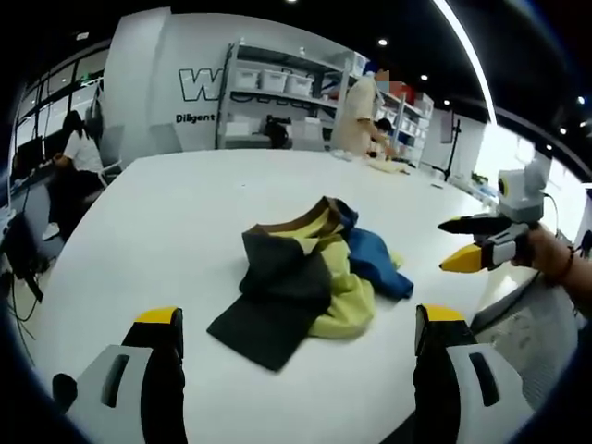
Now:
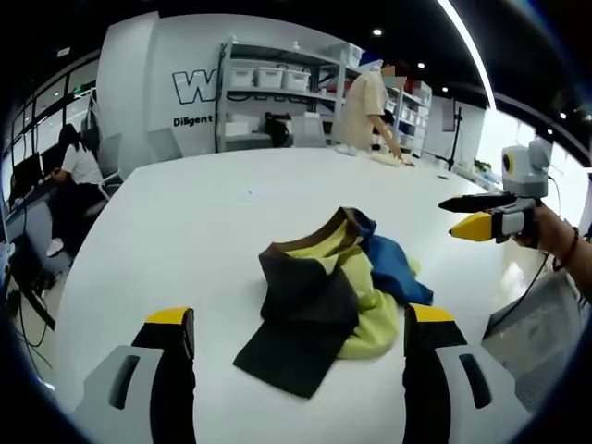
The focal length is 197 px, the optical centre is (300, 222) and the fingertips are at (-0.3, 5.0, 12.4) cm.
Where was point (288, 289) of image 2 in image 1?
[267, 265]
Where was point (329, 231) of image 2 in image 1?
[312, 218]
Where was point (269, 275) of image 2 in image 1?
[250, 251]
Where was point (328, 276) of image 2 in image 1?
[306, 256]
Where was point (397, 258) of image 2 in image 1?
[378, 249]
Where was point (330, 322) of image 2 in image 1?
[304, 298]
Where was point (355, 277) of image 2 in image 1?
[332, 259]
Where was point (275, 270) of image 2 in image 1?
[255, 247]
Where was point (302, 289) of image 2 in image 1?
[279, 265]
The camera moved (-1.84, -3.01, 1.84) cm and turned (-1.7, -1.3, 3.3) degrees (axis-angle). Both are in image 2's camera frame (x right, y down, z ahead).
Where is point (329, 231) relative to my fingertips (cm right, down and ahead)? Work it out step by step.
Match in image 1: (312, 218)
Lens distortion: small
With the camera's turn undone = (312, 218) rotated by (1.7, 1.3, -3.3) degrees = (316, 211)
Shift in y = 211 - 231 = -20 px
Pixels from centre = 211 - 222 = -11 px
Depth = (focal length * move down - pixels from centre * move ahead) / shift = (197 * (-3.01) - (-11) * 1.84) / (-20) = (-592.97 - (-20.24)) / (-20) = -572.73 / (-20) = 28.6 cm
Right of the camera = (x - centre x) * depth / focal length = (329 - 300) * 28.6 / 197 = 4.2 cm
Down from the camera = (y - centre y) * depth / focal length = (231 - 222) * 28.6 / 197 = 1.3 cm
Offset = (right, down, depth) - fingertips = (4.2, 1.3, 28.6) - (-0.3, 5.0, 12.4) = (4.5, -3.7, 16.2) cm
Would closing now pinch that exact spot? no
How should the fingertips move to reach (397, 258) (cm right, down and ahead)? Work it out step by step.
Match in image 1: (378, 249)
Lens distortion: too large to triangulate
Estimated depth: about 27.9 cm
Right of the camera: about 15.2 cm
Down from the camera: about 5.7 cm
Offset = (right, down, depth) - fingertips = (15.2, 5.7, 27.9) - (-0.3, 5.0, 12.4) = (15.5, 0.7, 15.5) cm
Would closing now pinch that exact spot? no
